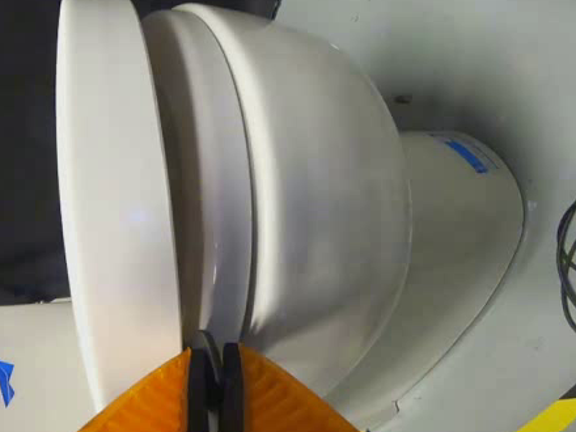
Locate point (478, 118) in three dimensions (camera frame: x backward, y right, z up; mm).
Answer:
(-501, 249, 136)

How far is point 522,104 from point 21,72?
0.955m

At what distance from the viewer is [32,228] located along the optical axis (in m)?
1.100

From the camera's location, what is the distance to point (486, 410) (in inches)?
17.44

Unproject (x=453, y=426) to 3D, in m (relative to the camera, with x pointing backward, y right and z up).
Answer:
(-0.479, 0.233, -0.321)

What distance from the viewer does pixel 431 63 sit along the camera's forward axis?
0.560m

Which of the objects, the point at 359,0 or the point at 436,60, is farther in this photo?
the point at 359,0

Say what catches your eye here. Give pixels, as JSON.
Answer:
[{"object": "bowl", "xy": [320, 195]}]

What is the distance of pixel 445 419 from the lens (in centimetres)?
49.4

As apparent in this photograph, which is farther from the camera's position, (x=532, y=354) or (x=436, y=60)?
(x=436, y=60)

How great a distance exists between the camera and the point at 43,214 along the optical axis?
1.091 meters

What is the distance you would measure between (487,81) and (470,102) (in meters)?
0.041

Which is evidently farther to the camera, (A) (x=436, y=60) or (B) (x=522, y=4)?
(A) (x=436, y=60)

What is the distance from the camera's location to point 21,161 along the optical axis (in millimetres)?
929

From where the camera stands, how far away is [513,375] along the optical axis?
0.423 m

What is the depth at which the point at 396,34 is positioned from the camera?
61.1 centimetres

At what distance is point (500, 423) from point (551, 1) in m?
0.566

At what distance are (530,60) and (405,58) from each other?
0.223 m
